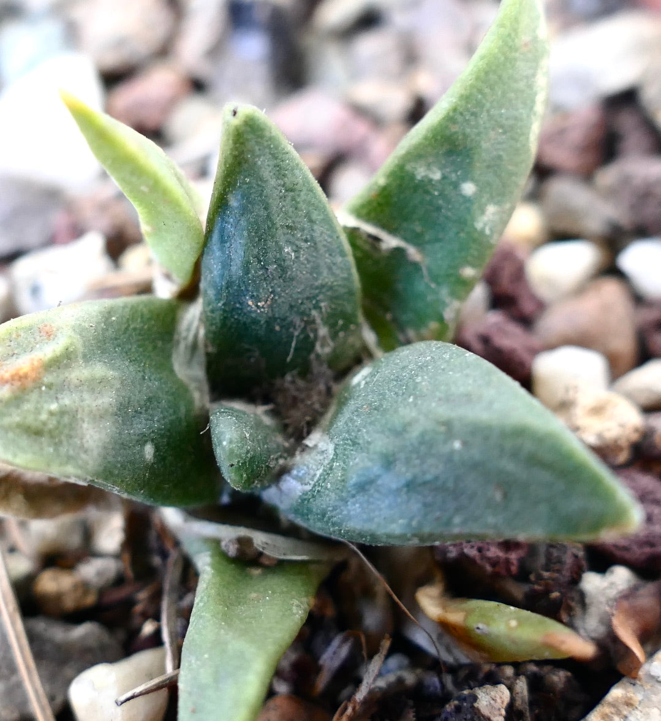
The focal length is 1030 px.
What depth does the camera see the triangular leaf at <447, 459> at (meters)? Looks like 0.062 m.
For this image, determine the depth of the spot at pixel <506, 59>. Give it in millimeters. Maybe 74 mm.
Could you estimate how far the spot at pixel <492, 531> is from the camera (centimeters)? Maybe 6.1 cm.
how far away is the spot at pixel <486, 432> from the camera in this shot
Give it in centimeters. 6.1 cm, roughly.
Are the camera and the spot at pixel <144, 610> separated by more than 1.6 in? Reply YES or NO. YES.
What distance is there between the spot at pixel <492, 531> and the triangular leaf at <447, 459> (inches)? ~0.2 in
